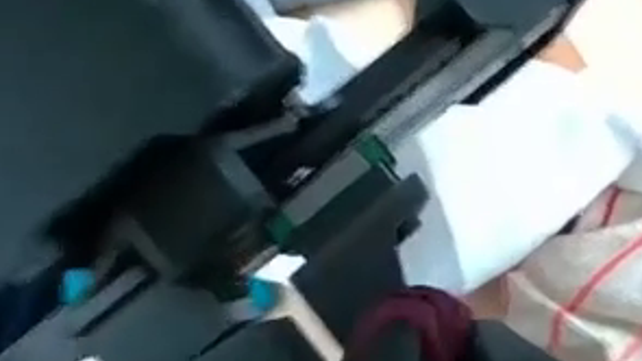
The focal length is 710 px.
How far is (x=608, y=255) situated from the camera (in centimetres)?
19.8

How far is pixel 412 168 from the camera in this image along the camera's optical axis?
0.210 meters

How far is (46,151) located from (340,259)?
56 millimetres

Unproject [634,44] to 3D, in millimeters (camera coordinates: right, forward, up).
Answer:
(115, 253, 50)

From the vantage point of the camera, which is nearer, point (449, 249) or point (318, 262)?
point (318, 262)

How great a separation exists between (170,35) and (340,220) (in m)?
0.055

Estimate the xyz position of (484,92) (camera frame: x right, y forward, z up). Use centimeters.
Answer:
(4.2, 17.8, 2.2)

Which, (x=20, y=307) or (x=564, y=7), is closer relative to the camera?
(x=564, y=7)

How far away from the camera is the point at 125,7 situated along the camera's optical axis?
8.3 cm

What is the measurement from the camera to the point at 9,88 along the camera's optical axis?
3.36 inches

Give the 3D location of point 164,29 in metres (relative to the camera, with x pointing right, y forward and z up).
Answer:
(-0.018, 0.084, 0.017)

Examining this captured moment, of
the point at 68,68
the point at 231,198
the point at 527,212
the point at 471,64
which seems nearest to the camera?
the point at 68,68

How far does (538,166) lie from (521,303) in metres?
0.041

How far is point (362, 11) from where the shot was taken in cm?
30.9

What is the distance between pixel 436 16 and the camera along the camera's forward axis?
13.3 centimetres

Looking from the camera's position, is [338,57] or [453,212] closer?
[453,212]

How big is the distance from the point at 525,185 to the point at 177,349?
113 millimetres

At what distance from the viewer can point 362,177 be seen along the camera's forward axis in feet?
0.437

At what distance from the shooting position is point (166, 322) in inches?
4.93

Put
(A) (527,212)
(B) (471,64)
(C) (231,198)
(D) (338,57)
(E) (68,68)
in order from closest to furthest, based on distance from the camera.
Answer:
(E) (68,68)
(C) (231,198)
(B) (471,64)
(A) (527,212)
(D) (338,57)

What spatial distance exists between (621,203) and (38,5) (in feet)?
0.561

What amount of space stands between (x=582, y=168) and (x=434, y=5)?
0.088m

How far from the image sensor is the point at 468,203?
19.9cm
